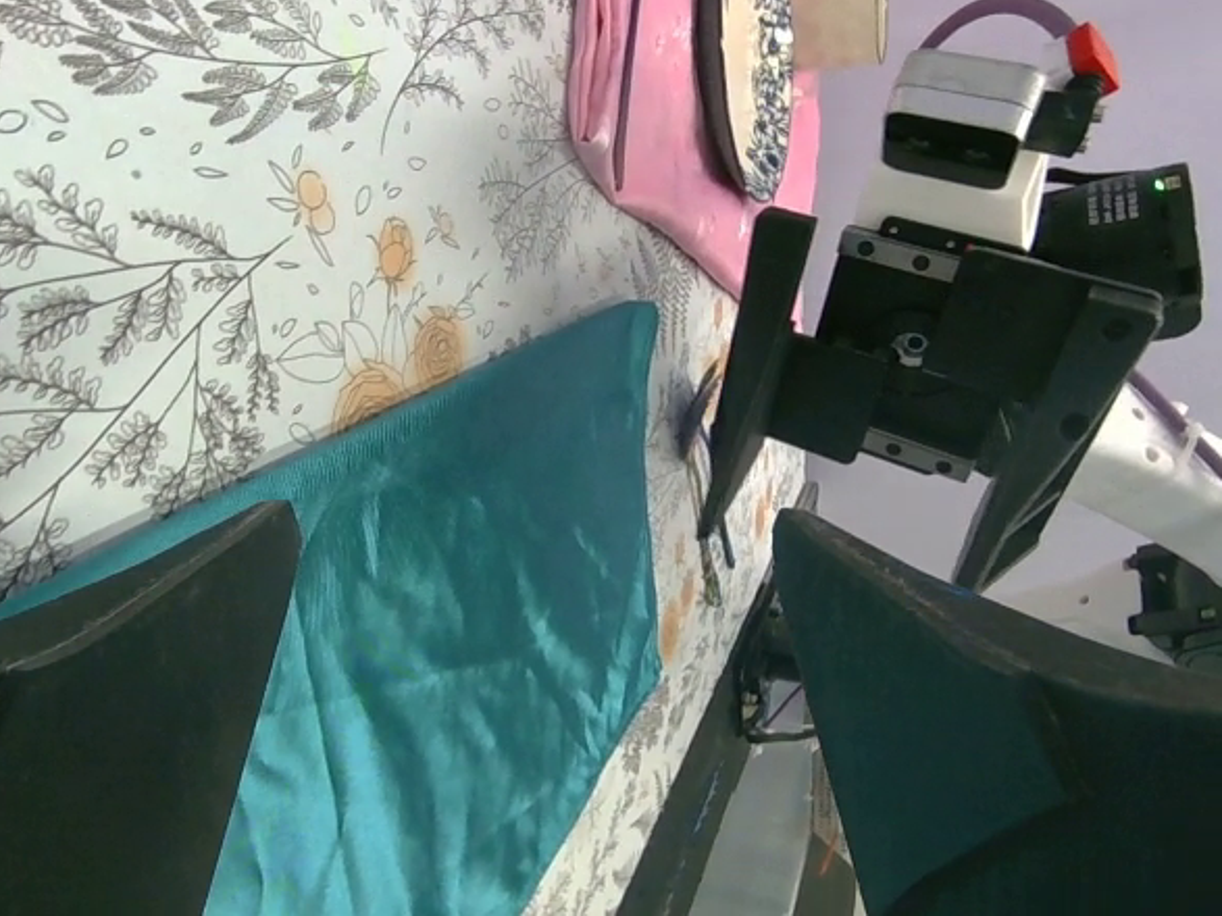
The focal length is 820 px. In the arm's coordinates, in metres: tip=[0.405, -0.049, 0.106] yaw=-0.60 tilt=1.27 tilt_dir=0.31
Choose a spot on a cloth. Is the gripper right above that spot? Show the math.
Cloth: at (465, 665)
Spot straight below the gripper: (198, 496)
Gap right in the image: about 0.117 m
Gap up in the image: about -0.072 m
Image right, in the arm's axes = (cos(yaw), sin(yaw)) = (cos(-0.60), sin(-0.60)) = (0.825, -0.565)
Image up, in the arm's axes = (-sin(yaw), cos(yaw)) = (0.565, 0.825)
Move = gap right * image right + gap up * image up = 0.117 * (0.825, -0.565) + (-0.072) * (0.565, 0.825) = (0.056, -0.126) m
Target = tip + move = (0.405, -0.049) + (0.056, -0.126) = (0.461, -0.175) m
Length of the move = sqrt(0.056^2 + (-0.126)^2) = 0.138 m
Lined up (within 0.02 m)? 0.138 >= 0.02, so no
